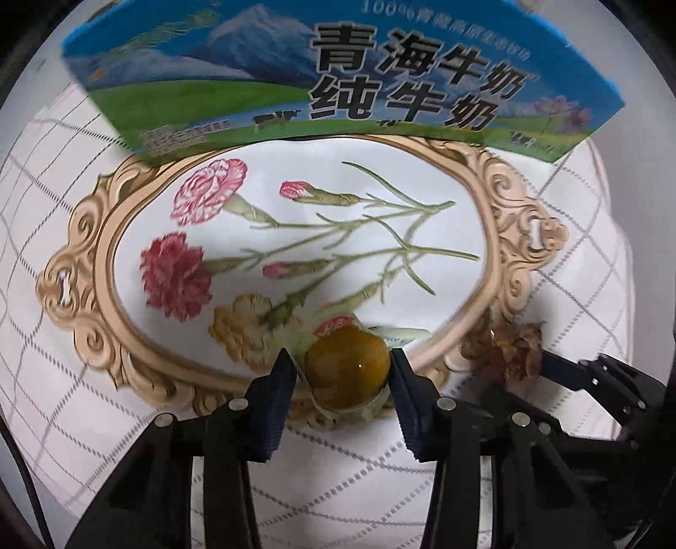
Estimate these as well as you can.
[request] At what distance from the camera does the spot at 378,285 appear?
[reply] about 14.6 cm
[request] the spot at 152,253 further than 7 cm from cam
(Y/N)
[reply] Y
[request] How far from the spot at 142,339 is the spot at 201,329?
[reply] about 4.6 cm
